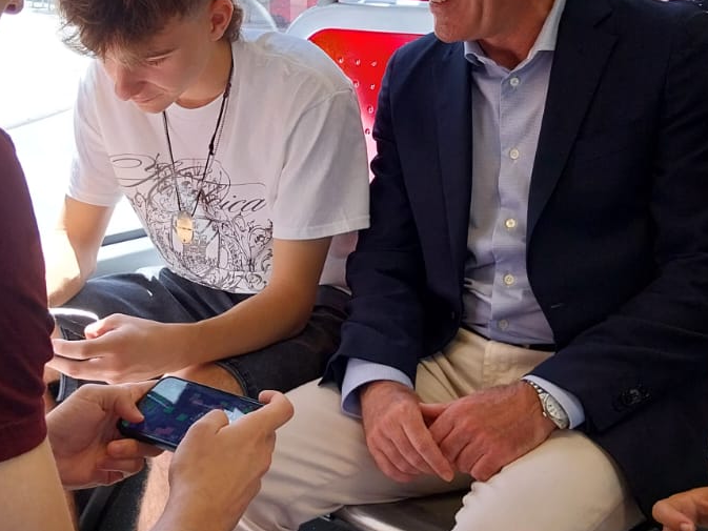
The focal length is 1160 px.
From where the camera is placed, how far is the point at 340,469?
2.13 meters

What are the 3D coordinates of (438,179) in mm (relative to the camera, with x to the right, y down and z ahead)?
(164, -170, 2283)

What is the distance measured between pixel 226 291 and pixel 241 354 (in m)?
0.31

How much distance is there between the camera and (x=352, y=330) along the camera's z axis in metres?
2.23

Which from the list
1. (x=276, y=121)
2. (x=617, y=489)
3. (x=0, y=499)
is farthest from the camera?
(x=276, y=121)

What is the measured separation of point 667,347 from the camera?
2032 millimetres

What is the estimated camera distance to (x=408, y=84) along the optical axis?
2.37 meters

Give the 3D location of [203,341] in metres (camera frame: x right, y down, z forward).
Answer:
(-0.28, 0.14, 2.19)

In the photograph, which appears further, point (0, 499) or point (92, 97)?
point (92, 97)

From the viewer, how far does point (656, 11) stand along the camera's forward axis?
219 centimetres

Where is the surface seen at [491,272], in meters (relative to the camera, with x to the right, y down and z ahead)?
(0.27, 0.01, 2.30)

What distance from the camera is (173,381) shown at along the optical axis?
1.58 m

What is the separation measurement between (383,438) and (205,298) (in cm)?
70

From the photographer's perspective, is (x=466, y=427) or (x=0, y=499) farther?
(x=466, y=427)

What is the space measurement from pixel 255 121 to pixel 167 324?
46 cm

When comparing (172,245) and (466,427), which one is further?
(172,245)

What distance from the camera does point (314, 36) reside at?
3.48 m

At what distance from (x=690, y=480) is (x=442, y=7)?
0.96m

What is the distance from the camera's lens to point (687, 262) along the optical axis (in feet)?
6.80

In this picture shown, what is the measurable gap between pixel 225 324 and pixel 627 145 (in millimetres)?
816

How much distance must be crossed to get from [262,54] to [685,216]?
899 millimetres

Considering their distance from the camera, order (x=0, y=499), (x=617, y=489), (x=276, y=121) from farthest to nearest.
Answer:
1. (x=276, y=121)
2. (x=617, y=489)
3. (x=0, y=499)

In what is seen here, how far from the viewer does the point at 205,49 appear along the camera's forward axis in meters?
2.27
